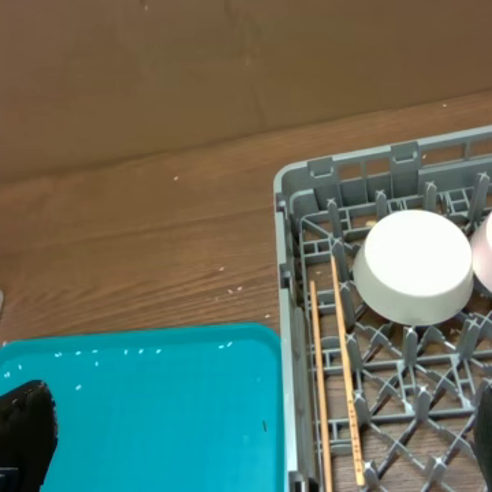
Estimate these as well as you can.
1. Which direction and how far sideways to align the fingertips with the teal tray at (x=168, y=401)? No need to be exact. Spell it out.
eleven centimetres to the left
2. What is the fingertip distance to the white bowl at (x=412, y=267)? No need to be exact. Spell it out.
thirty-four centimetres
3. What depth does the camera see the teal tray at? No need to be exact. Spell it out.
fifty centimetres
